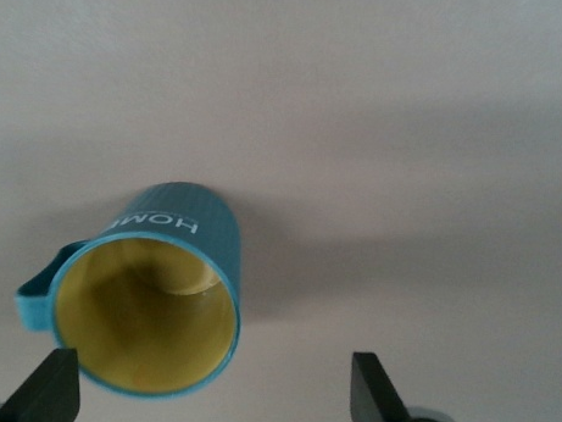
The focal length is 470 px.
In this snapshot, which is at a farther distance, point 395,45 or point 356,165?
point 356,165

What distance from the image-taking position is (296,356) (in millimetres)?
325

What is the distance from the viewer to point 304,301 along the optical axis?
1.025 ft

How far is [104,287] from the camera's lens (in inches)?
10.08

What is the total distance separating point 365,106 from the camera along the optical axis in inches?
10.81

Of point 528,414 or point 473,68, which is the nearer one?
point 473,68

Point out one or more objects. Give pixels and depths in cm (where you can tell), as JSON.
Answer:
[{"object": "cup", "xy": [155, 294], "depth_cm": 29.4}, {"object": "small handle", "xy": [42, 289]}]

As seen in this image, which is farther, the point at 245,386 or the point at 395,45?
the point at 245,386

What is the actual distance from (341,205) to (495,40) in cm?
12.7

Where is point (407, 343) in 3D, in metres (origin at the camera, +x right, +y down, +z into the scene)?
(0.084, 0.089, 0.326)

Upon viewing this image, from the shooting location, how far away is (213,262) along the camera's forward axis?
0.636 ft

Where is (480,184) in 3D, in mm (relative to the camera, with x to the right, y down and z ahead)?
(121, -16, 293)

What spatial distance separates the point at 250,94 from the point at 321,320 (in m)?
0.15

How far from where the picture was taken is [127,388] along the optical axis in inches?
8.44

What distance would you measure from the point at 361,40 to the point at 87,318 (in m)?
0.21

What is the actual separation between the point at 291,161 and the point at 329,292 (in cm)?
9.0

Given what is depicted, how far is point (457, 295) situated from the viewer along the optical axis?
316 millimetres

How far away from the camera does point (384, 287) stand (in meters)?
0.31
